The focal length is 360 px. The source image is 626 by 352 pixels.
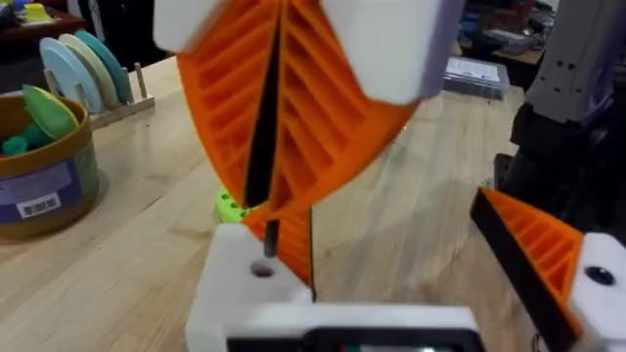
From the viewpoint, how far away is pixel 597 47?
0.319m

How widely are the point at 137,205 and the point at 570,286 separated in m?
0.404

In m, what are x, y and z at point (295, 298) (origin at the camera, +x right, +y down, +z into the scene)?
(-0.005, 0.041, 0.121)

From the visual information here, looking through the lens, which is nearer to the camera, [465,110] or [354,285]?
[354,285]

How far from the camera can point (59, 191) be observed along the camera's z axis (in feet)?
1.131

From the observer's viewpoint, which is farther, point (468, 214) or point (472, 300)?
point (468, 214)

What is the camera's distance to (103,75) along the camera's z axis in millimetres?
515

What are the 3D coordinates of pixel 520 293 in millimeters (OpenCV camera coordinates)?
(93, 51, 158)

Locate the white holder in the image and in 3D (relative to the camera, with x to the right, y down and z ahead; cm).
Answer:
(240, 292), at (-2.1, 3.4, 10.6)

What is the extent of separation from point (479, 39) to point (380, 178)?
3.866 feet

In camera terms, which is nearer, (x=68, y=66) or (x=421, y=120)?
(x=68, y=66)

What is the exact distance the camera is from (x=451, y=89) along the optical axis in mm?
789

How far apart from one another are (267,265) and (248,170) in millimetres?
37

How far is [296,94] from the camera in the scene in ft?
0.395

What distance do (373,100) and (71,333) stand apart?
1.020ft

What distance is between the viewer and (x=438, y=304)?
0.336 m

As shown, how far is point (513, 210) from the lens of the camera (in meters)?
0.180

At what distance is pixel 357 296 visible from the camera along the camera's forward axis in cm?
33.4
